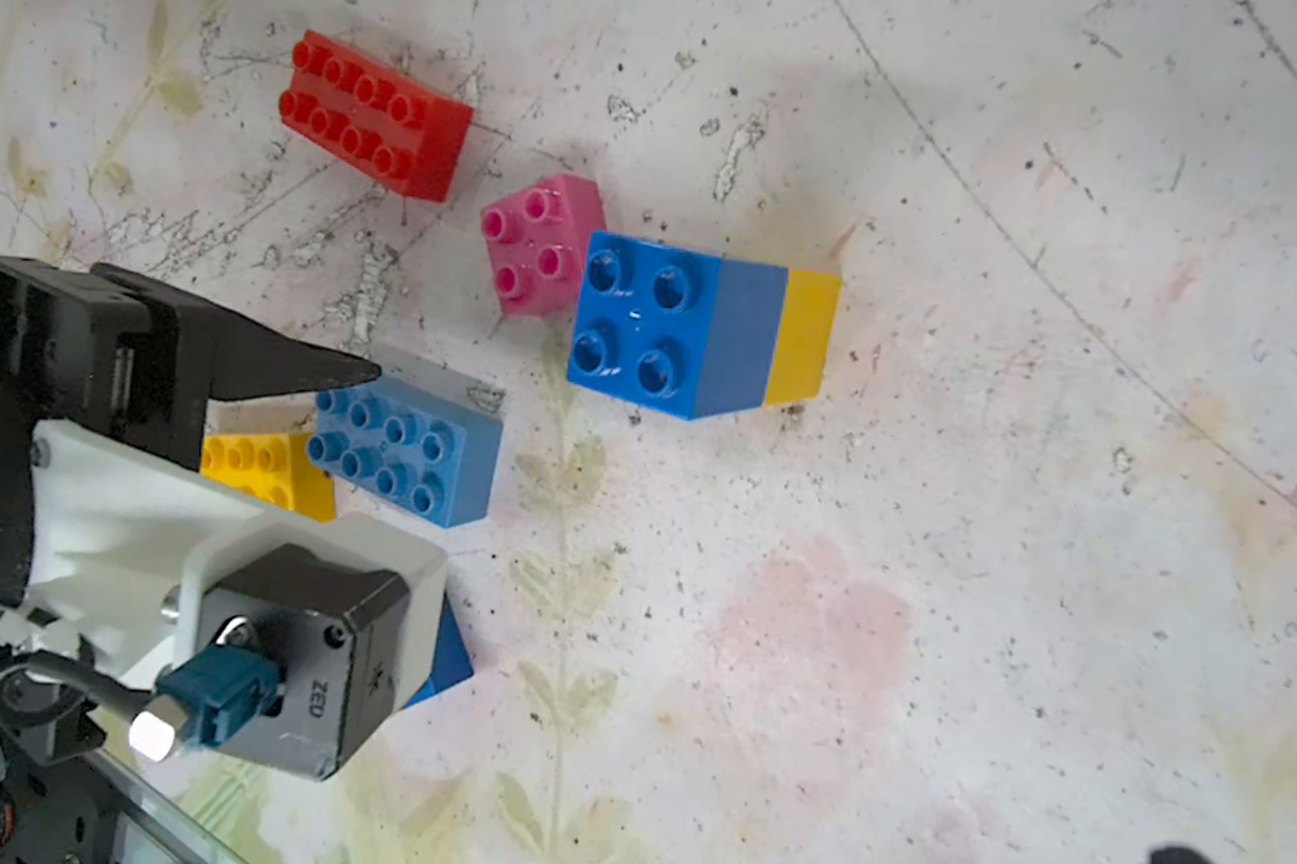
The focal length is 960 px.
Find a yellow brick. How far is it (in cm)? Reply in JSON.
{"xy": [813, 291], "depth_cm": 23.9}
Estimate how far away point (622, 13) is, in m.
0.286
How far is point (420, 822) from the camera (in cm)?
33.6
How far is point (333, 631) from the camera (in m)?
0.179
